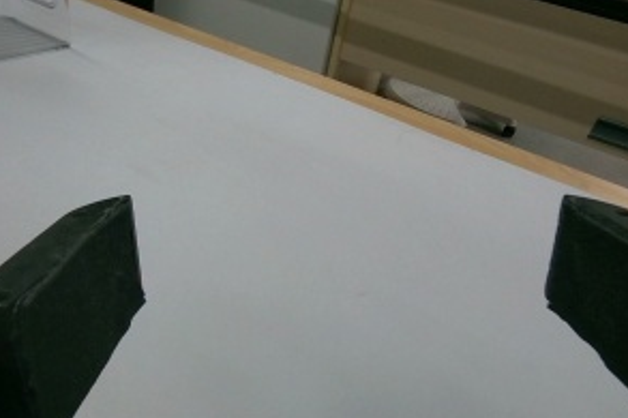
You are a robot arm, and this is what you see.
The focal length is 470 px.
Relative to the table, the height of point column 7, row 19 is 1.3in.
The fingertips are 3.8in off the table.
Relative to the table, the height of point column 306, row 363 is 0.0in.
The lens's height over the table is 6.3in.
